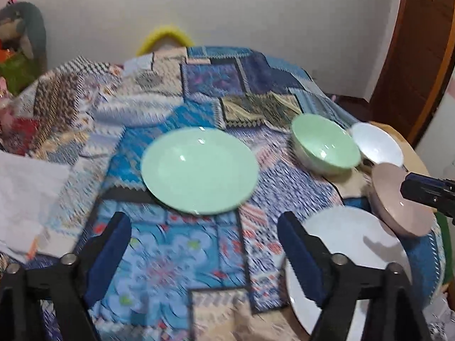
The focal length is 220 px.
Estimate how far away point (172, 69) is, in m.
0.70
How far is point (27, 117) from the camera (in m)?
0.60
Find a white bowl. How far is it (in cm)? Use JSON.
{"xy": [374, 143], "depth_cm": 38.9}
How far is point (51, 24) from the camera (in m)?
1.00
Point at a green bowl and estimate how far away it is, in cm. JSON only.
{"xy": [325, 147], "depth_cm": 38.1}
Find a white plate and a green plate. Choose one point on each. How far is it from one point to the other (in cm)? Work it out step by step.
White plate: pixel (353, 232), depth ≈ 22.9 cm
Green plate: pixel (199, 170), depth ≈ 34.0 cm
Difference across the image ≈ 22.1 cm
Depth difference = 34.0 - 22.9 = 11.1 cm
Straight-line distance = √(difference across the image² + depth difference²) = √(22.1² + 11.1²) = 24.7 cm
